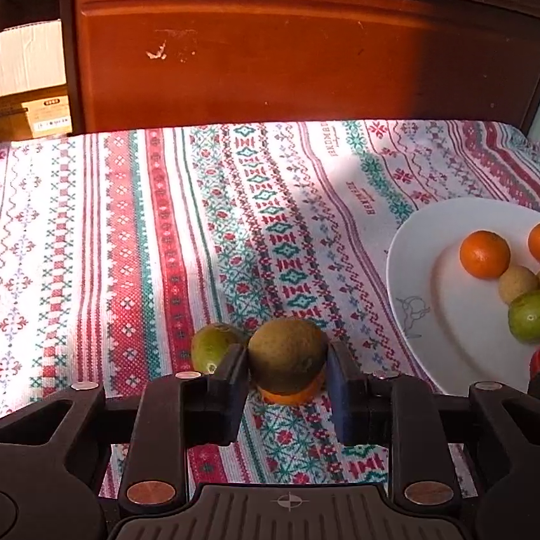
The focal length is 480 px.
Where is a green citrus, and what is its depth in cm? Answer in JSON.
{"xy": [209, 346], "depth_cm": 21.0}
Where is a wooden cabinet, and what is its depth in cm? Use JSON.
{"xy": [303, 50], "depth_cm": 35.5}
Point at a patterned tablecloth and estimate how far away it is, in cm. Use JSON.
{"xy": [35, 260], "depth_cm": 25.7}
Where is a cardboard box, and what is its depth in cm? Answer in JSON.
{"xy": [16, 81], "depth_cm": 41.5}
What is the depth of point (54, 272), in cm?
25.2
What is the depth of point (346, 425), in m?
0.101
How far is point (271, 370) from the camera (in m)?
0.143
